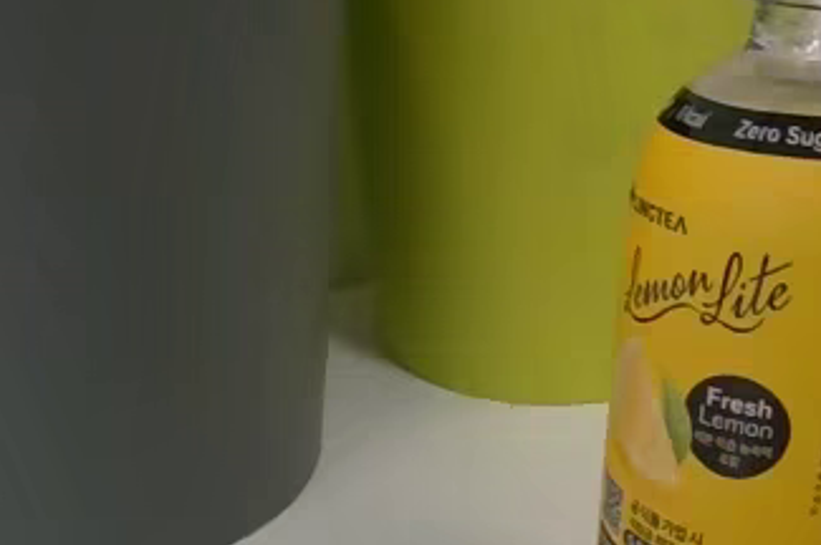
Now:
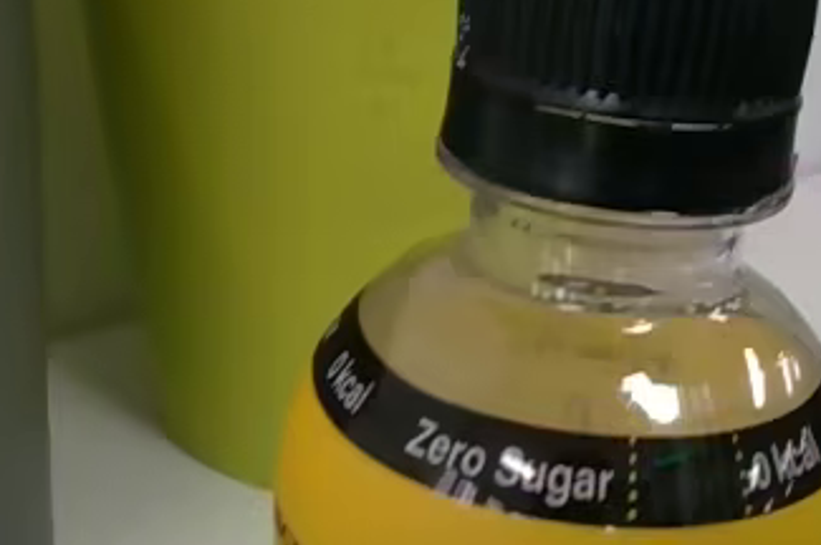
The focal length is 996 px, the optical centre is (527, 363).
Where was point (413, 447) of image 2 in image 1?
[738, 134]
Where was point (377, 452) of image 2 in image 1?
[716, 142]
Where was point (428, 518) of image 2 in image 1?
[750, 164]
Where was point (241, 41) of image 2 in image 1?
[485, 25]
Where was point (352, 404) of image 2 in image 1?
[697, 125]
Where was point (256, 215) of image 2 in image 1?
[487, 163]
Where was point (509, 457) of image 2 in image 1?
[792, 131]
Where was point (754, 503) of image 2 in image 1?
out of view
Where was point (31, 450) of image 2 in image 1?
[325, 339]
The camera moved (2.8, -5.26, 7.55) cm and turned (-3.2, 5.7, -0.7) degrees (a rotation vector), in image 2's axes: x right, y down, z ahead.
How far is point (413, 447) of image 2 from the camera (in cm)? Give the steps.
Same point in image 1: (738, 134)
Lens distortion: small
Corrected for the turn = (738, 134) rotated by (3.2, -5.7, 0.7) degrees = (642, 81)
Disparity in y = 81 - 447 = -366 px
Pixels from centre = 81 - 363 = -282 px
Depth = (focal length × move down - pixels from centre × move ahead) / disparity = (996 × (-5.26) - (-282) × 7.55) / (-366) = (-5238.96 - (-2129.1)) / (-366) = -3109.86 / (-366) = 8.5 cm
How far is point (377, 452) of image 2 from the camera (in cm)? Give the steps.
Same point in image 1: (716, 142)
Lens distortion: small
Corrected for the turn = (716, 142) rotated by (3.2, -5.7, 0.7) degrees = (620, 88)
Disparity in y = 88 - 452 = -364 px
Pixels from centre = 88 - 363 = -275 px
Depth = (focal length × move down - pixels from centre × move ahead) / disparity = (996 × (-5.26) - (-275) × 7.55) / (-364) = (-5238.96 - (-2076.25)) / (-364) = -3162.71 / (-364) = 8.7 cm
